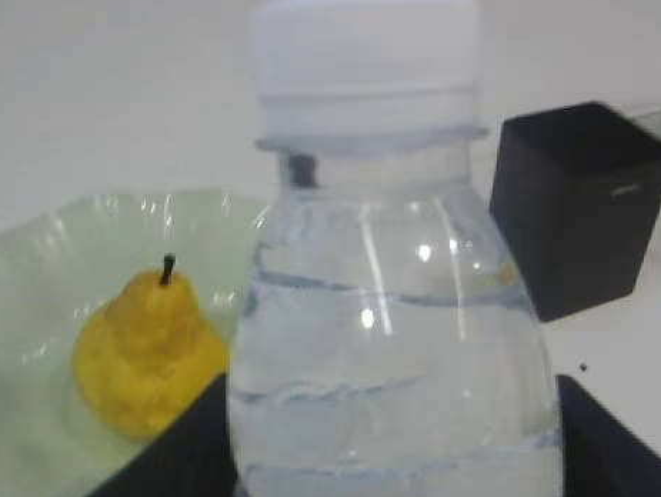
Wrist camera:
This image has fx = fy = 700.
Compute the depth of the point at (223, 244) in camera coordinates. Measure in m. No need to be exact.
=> 0.43 metres.
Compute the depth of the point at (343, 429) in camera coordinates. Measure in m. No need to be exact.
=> 0.09 metres.
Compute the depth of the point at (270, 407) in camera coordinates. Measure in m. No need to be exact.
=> 0.09 metres.
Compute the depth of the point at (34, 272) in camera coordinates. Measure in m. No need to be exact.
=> 0.40 metres.
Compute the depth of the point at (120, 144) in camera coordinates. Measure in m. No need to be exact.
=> 0.58 metres.
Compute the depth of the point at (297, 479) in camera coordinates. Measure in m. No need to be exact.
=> 0.09 metres.
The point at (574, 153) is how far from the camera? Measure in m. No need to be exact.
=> 0.39 metres.
